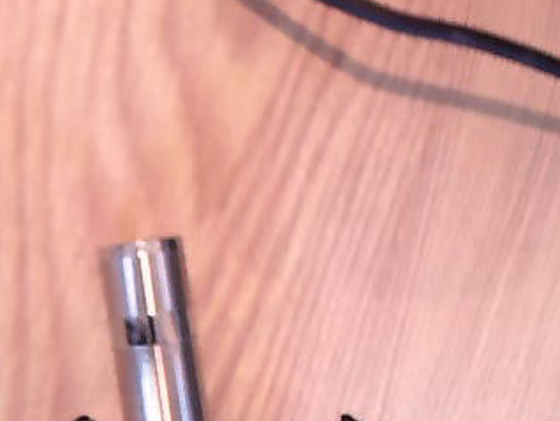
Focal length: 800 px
Query: What's the depth of point 85,205 in this frame in inches? No need to be exact. Tell me briefly.
Result: Estimated at 6 inches.
Query: For this image, determine the depth of point 166,282. Give it in inches. No need to be exact. Answer in a sentence.
Result: That's 6 inches.
Query: If I'm looking through this camera, how far away is point 53,9 in inches? No need to be exact. Tell me briefly.
Result: About 6 inches.
Query: Any idea how far point 85,205 is from point 122,92 in inches? No need to be exact. Tell me briefly.
Result: ~1 inch
Query: What distance separates point 9,203 from point 226,96 in inches? No need to be exact. Answer in a sentence.
Result: I get 2 inches.
